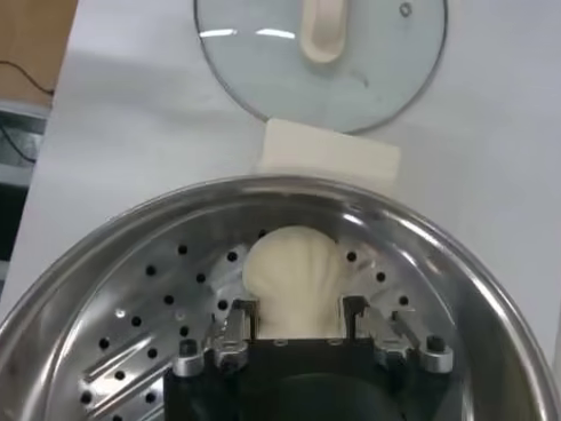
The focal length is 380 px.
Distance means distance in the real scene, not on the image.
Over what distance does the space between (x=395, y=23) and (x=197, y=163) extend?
0.261m

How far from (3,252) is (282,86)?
73.6 cm

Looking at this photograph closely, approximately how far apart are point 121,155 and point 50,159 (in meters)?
0.078

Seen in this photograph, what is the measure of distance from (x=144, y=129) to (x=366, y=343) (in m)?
0.345

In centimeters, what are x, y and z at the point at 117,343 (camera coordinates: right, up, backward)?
(-11.4, -9.3, -26.0)

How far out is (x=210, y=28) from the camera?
0.421m

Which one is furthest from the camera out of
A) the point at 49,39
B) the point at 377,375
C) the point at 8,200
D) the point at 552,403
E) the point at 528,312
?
the point at 49,39

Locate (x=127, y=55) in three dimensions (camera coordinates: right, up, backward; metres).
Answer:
(-0.171, 0.173, -0.418)

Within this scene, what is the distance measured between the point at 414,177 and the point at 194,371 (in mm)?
318

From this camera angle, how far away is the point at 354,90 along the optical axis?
1.306 feet

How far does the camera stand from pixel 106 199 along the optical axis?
0.400 m

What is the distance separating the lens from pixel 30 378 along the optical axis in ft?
0.718

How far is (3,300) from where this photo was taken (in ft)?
1.284

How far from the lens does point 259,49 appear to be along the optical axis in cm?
41.6

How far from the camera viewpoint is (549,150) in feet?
1.301

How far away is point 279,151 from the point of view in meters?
0.253

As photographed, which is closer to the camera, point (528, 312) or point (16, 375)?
point (16, 375)

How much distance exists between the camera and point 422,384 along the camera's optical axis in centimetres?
13.6

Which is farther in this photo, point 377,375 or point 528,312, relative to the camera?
point 528,312

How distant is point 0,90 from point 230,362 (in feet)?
4.664

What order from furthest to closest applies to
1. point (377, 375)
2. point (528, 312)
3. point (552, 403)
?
point (528, 312) → point (552, 403) → point (377, 375)

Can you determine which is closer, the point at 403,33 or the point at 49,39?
the point at 403,33

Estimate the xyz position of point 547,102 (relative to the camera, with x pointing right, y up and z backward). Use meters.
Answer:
(0.289, 0.117, -0.400)
